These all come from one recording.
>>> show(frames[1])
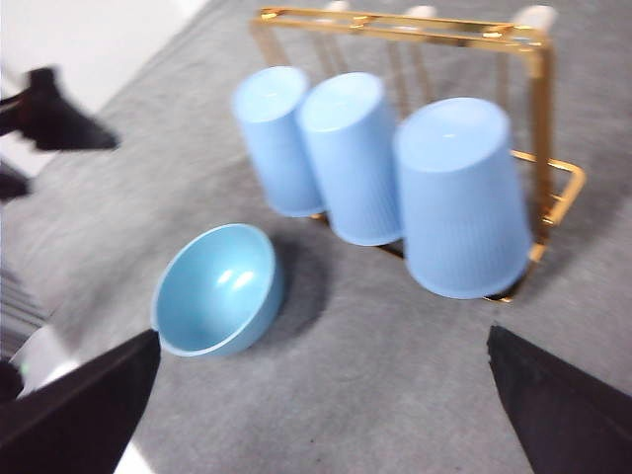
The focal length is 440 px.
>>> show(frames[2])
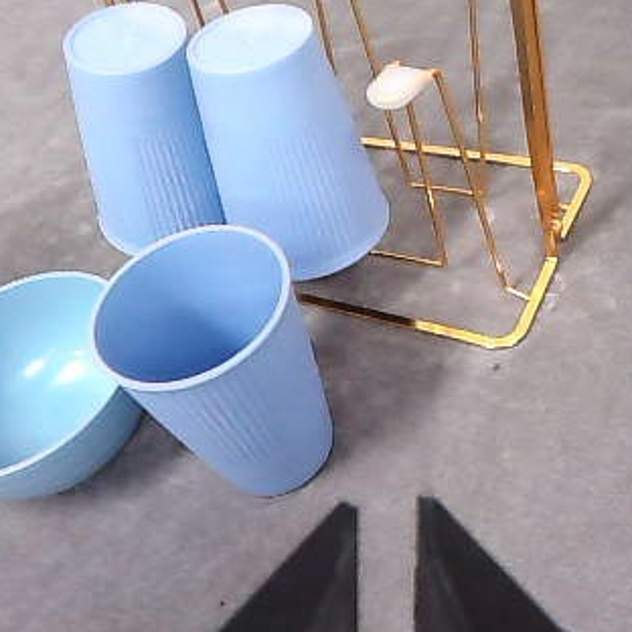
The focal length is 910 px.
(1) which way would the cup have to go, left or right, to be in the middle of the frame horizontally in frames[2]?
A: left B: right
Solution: B: right
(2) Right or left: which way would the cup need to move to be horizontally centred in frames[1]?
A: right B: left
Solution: B: left
